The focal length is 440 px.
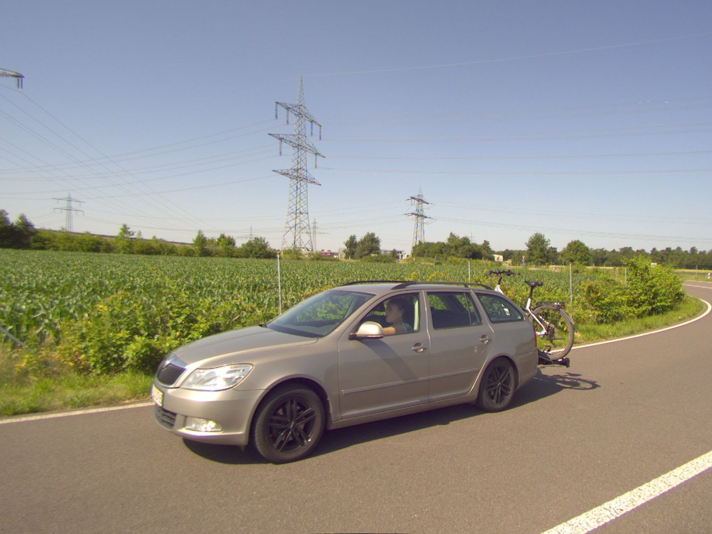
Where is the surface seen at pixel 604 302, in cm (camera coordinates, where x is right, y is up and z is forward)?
(827, -115, 1439)

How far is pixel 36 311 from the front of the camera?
9.90 meters

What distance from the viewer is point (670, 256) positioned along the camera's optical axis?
31.0 meters

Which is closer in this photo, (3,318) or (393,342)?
(393,342)

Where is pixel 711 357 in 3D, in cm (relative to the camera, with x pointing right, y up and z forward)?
(679, -165, 820)

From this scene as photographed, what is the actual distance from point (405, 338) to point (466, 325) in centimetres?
90

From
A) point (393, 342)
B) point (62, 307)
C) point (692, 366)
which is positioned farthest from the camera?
point (62, 307)

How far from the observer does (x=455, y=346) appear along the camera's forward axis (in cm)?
460

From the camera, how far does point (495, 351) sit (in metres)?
4.93

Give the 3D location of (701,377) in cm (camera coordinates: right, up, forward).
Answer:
(530, -163, 660)

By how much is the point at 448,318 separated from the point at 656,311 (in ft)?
55.9

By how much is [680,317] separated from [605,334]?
7.09 metres

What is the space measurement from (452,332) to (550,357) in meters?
1.78

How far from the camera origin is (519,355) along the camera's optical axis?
5.09 m

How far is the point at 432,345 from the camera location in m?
4.47

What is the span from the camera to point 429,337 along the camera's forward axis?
14.5 ft

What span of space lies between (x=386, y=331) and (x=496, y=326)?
1.53 metres

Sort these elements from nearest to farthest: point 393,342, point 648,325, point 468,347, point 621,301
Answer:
point 393,342 → point 468,347 → point 648,325 → point 621,301

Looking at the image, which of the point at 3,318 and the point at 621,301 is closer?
the point at 3,318

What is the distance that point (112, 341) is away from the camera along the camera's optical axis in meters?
6.58

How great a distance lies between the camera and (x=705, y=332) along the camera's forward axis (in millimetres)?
11988

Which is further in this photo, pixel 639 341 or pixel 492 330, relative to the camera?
pixel 639 341

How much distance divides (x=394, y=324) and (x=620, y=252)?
56.5 ft
